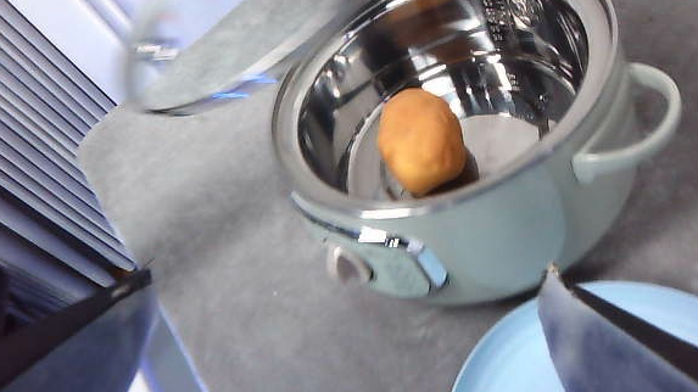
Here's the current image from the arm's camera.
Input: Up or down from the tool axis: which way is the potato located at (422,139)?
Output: down
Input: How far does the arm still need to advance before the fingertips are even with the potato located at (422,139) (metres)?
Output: around 0.247 m
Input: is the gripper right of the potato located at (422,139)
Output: no
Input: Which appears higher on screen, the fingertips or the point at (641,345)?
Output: the fingertips
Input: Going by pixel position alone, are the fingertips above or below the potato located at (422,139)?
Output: below
